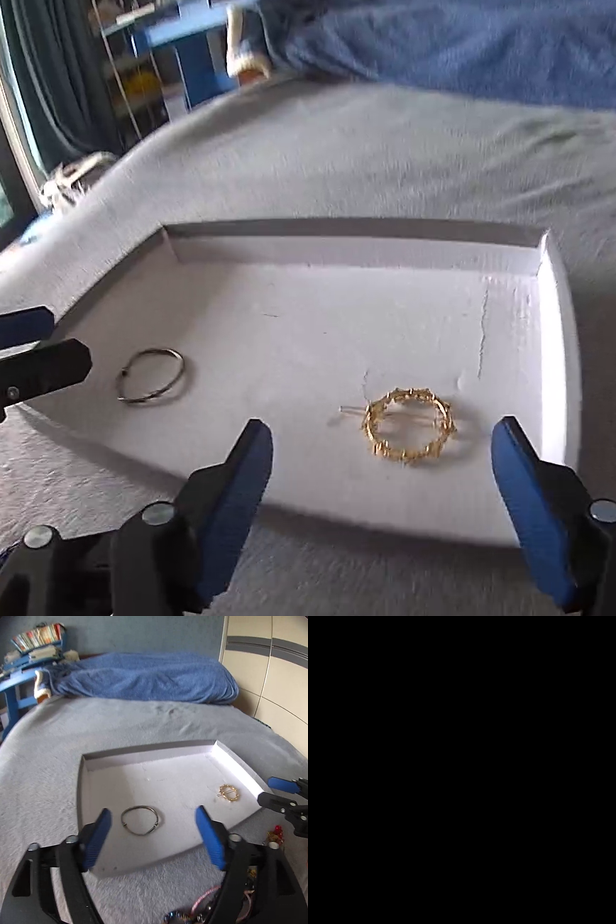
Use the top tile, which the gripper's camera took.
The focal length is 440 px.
Comparing the round gold hair clip at (410, 427) and the surface at (279, 197), the more distant object is the surface at (279, 197).
From the lens, the surface at (66, 111) is about 162.0 cm away.
The distance of the surface at (441, 613) from the round gold hair clip at (410, 427) is about 8.4 cm.
